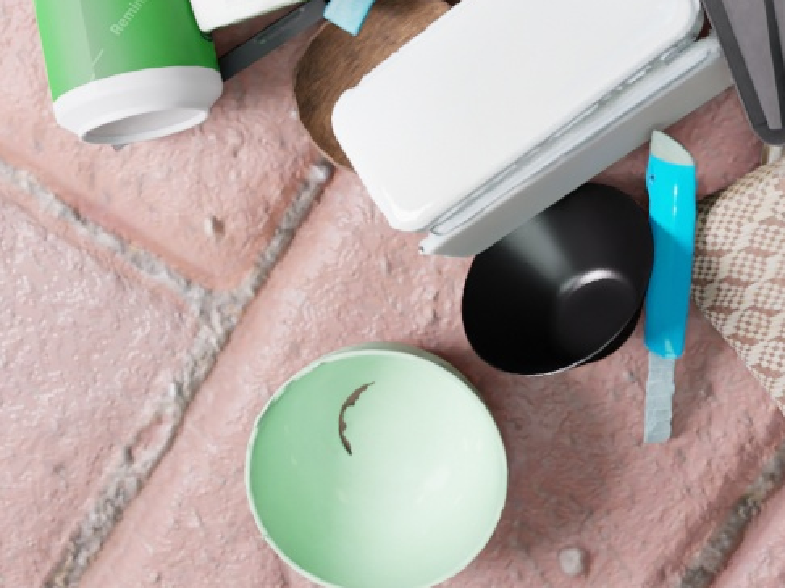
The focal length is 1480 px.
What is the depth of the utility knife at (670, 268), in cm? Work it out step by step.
Edges: (668, 134), (664, 442)
Actual span parallel to the image plane ≈ 17.8 cm
Span in pixels = √((668 − 664)² + (442 − 134)²) = 308 px
Distance from the camera = focal length × actual span / span in pixels = 1480 × 17.8 / 308 = 85.5 cm
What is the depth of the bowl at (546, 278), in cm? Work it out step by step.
Edges: (585, 184), (585, 365)
Actual span parallel to the image plane ≈ 10.4 cm
Span in pixels = 365 − 184 = 181 px
Distance from the camera = focal length × actual span / span in pixels = 1480 × 10.4 / 181 = 85.0 cm
